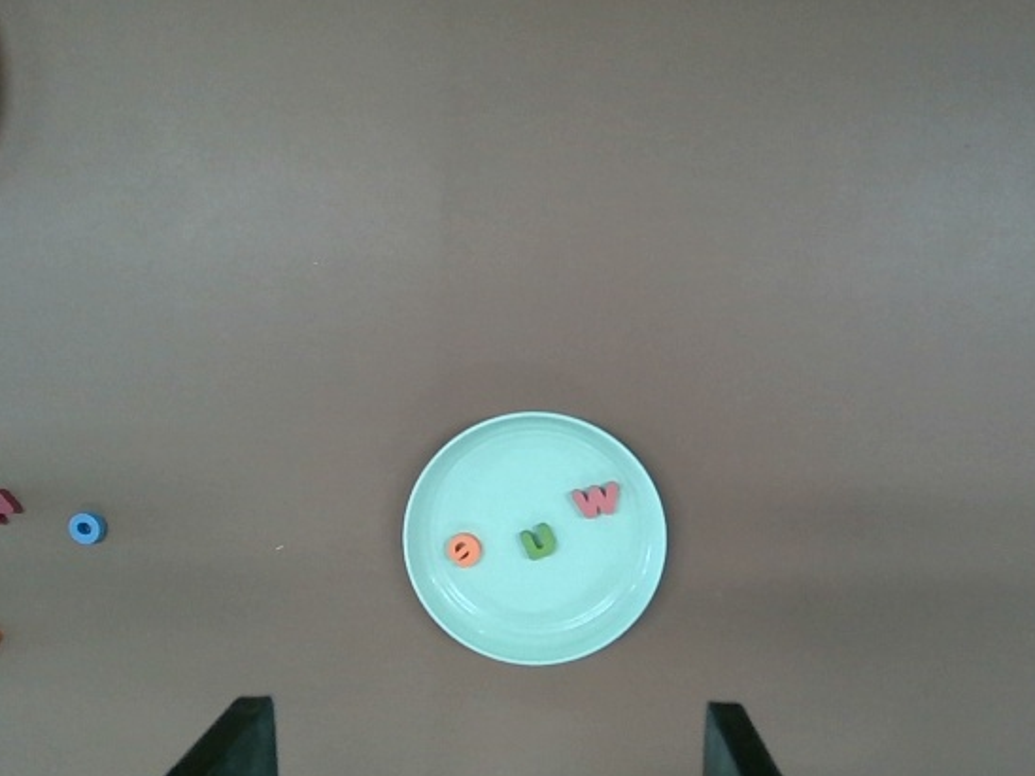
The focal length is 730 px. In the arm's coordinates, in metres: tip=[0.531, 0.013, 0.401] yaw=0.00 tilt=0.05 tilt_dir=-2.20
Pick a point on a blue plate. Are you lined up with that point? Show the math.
Blue plate: pixel (505, 478)
Spot straight below the gripper: (539, 451)
Gap right in the picture: about -0.026 m
Gap up in the picture: about -0.021 m
Picture right, in the arm's axes = (cos(yaw), sin(yaw)) = (cos(0.00), sin(0.00)) = (1.000, 0.000)
Picture up, in the arm's axes = (-sin(yaw), cos(yaw)) = (0.000, 1.000)
Move = gap right * picture right + gap up * picture up = -0.026 * (1.000, 0.000) + (-0.021) * (0.000, 1.000) = (-0.026, -0.021) m
Target = tip + move = (0.531, 0.013) + (-0.026, -0.021) = (0.505, -0.008) m
Distance to move = sqrt((-0.026)^2 + (-0.021)^2) = 0.033 m
Lined up (within 0.02 m)? 0.033 >= 0.02, so no
